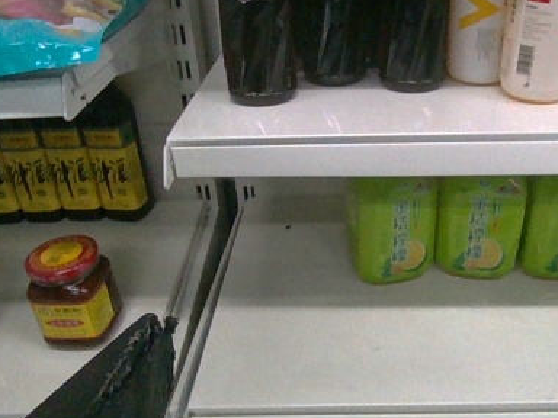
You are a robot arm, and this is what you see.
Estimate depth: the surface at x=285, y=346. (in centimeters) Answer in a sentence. The surface at x=285, y=346 appears at a camera distance of 65.4cm.
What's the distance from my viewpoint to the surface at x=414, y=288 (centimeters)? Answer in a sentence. Along the camera's viewing axis, the surface at x=414, y=288 is 70.3cm out.
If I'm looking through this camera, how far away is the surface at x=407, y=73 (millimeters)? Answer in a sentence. The surface at x=407, y=73 is at a depth of 537mm.
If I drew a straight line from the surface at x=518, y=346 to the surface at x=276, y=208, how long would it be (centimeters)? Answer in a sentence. The direct distance between the surface at x=518, y=346 and the surface at x=276, y=208 works out to 41.5cm.
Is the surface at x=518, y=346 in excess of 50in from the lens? No
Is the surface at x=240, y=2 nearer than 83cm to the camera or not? Yes
